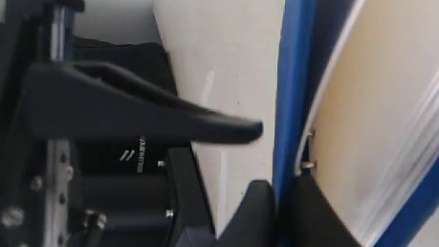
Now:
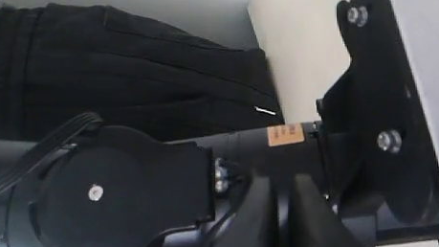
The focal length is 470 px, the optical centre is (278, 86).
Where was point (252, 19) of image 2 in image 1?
[156, 18]
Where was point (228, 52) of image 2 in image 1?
[116, 47]
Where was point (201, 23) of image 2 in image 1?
[113, 32]
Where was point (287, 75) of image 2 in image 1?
[180, 61]
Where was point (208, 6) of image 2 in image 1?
[115, 14]
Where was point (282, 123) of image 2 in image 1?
hidden
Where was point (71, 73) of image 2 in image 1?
out of view
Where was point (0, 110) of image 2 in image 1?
out of view
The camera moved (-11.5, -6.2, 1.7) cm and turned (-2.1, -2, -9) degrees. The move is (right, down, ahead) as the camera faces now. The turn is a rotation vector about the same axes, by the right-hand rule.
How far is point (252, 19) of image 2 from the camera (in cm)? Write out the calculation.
Match in image 1: (156, 18)
Lens distortion: small
Without the rotation = (156, 18) rotated by (2.1, 2, 9) degrees = (186, -16)
Parallax in x = 186 - 252 = -66 px
Pixels from centre = 186 - 278 = -92 px
Depth = (focal length · move right - pixels from centre · move ahead) / parallax = (470 · (-11.5) - (-92) · 1.7) / (-66) = (-5405 - (-156.4)) / (-66) = -5248.6 / (-66) = 79.5 cm
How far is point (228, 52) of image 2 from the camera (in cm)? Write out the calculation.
Match in image 1: (116, 47)
Lens distortion: small
Without the rotation = (116, 47) rotated by (2.1, 2, 9) degrees = (143, 7)
Parallax in x = 143 - 228 = -85 px
Pixels from centre = 143 - 278 = -135 px
Depth = (focal length · move right - pixels from centre · move ahead) / parallax = (470 · (-11.5) - (-135) · 1.7) / (-85) = (-5405 - (-229.5)) / (-85) = -5175.5 / (-85) = 60.9 cm
